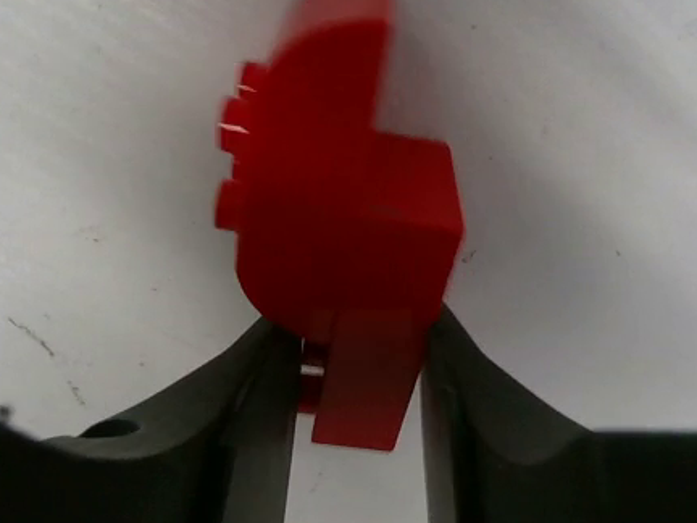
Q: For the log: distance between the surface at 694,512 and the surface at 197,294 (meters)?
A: approximately 0.140 m
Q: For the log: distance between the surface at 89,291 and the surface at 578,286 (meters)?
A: approximately 0.121 m
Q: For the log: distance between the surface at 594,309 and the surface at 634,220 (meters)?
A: approximately 0.028 m
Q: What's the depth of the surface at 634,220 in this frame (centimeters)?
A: approximately 14.2 cm
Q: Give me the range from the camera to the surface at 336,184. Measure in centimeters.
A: approximately 10.3 cm
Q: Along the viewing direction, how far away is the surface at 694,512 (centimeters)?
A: approximately 3.0 cm
